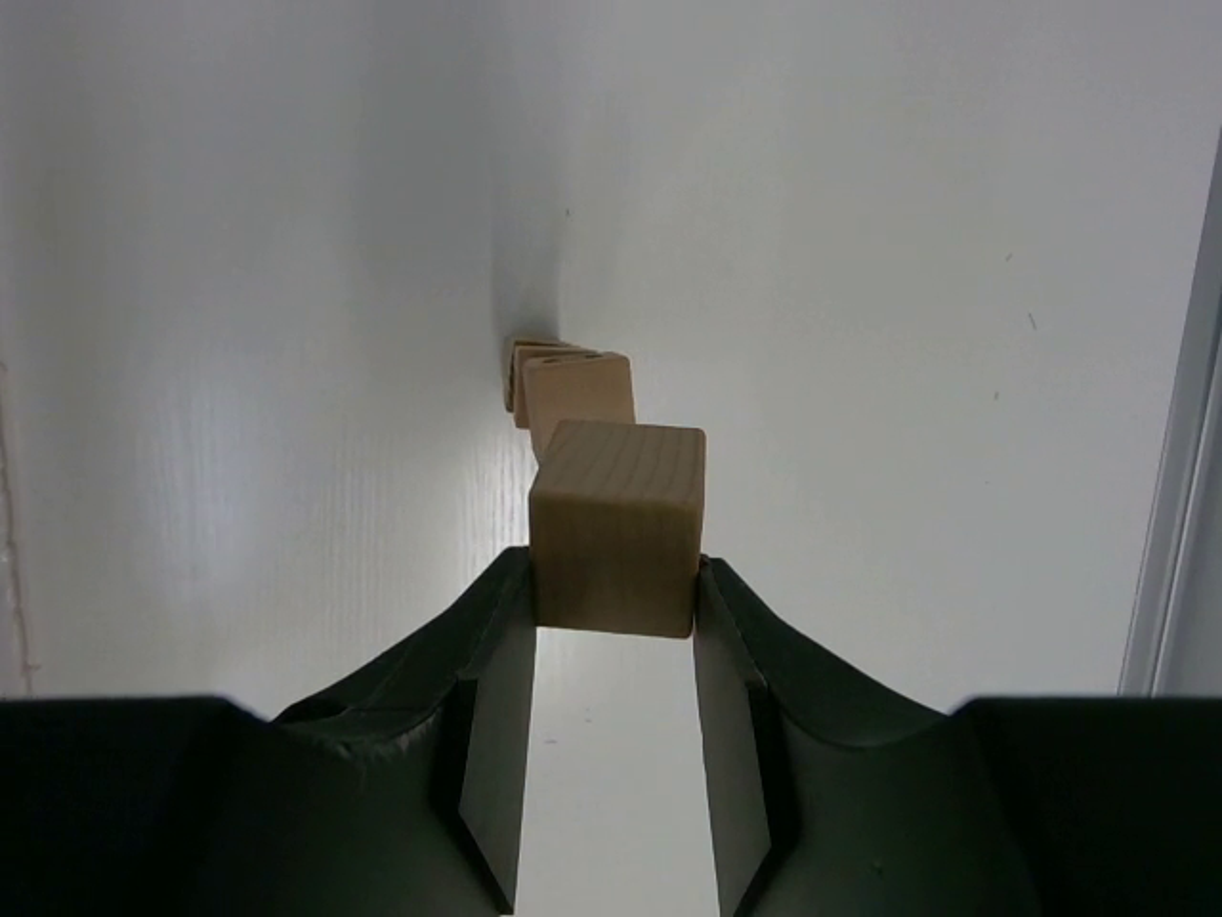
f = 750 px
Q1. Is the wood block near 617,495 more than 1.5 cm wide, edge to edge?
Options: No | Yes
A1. Yes

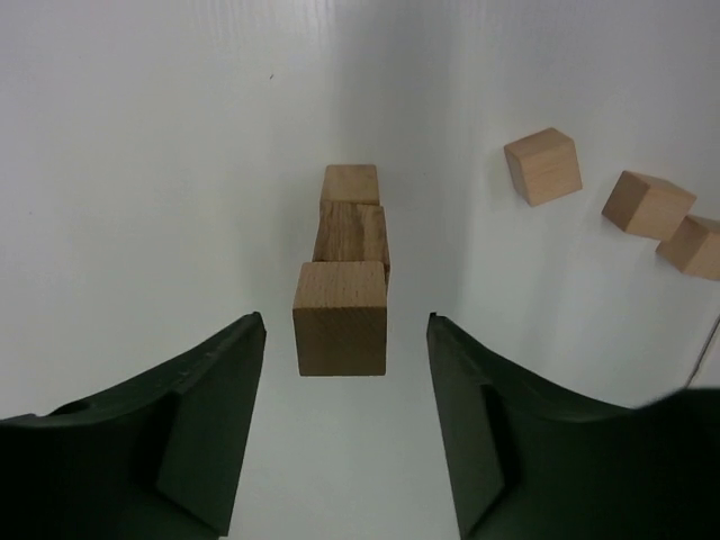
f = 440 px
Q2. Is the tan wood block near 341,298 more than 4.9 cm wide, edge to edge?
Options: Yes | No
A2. No

